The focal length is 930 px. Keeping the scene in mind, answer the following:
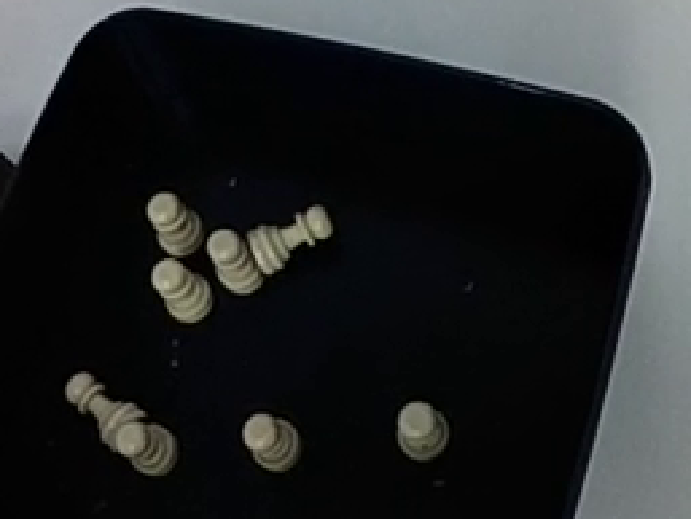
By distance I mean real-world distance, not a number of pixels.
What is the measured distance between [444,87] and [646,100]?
9.4cm

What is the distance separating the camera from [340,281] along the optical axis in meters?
0.304

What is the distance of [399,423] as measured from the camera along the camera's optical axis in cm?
28.3

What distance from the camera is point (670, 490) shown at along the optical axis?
26.5 centimetres

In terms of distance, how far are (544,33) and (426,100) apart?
0.281ft

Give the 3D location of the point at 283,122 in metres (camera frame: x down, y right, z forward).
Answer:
(-0.045, -0.021, 0.303)

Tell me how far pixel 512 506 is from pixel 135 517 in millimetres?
119

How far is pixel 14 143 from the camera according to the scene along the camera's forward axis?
0.347 meters

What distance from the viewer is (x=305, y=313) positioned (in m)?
0.302

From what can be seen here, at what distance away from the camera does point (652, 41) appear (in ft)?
1.057

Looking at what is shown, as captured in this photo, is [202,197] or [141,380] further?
[202,197]

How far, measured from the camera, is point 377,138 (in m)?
0.292

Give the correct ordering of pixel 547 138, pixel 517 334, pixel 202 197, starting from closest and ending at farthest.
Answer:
pixel 547 138 < pixel 517 334 < pixel 202 197

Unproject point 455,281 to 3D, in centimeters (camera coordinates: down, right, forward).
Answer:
(0.7, 3.6, 29.8)

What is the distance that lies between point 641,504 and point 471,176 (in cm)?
11.5

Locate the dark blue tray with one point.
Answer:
[565, 504]

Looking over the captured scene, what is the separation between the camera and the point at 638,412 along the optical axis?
27.5cm

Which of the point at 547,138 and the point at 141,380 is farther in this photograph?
the point at 141,380
